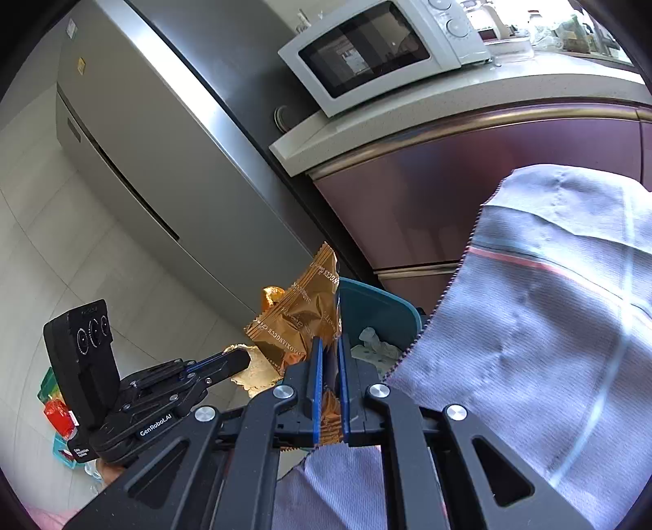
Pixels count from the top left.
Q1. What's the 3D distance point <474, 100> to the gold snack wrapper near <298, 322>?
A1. 0.397 metres

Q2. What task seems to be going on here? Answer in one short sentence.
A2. The gripper seems to be putting a wrapper into a bin.

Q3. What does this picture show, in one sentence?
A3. A black gripper holds a shiny gold wrapper above a blue-green bin in a kitchen with a fridge, a microwave on a counter and a bluish cloth at the right.

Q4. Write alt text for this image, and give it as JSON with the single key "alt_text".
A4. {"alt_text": "Wide-angle view of a kitchen where a black gripper grasps a gold wrapper near a teal bin, with a grey fridge and a white microwave behind."}

